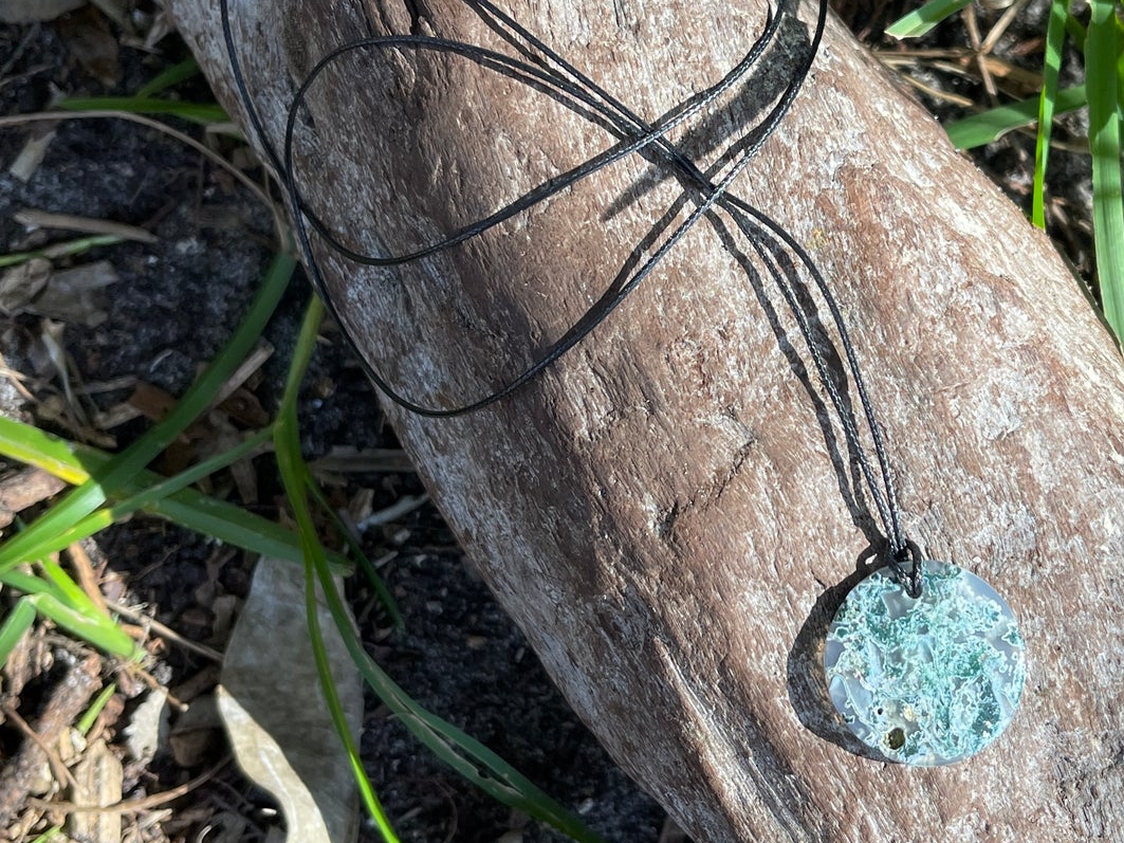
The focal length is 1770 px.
**Depth of the pendant necklace near (899, 614) from the viewer, in centimeters? Roughly is fine.**
26

**Which is at less depth: the fallen leaf near (294, 735) or the moss agate stone near (924, 665)?**
moss agate stone

**For the log: distance between the fallen leaf near (294, 735) and the pendant necklace near (899, 614), in centimeters? Roughly is fine.**
14

**Depth of point (202, 185) from the viewer, in centimeters? Roughly is fine.**
36

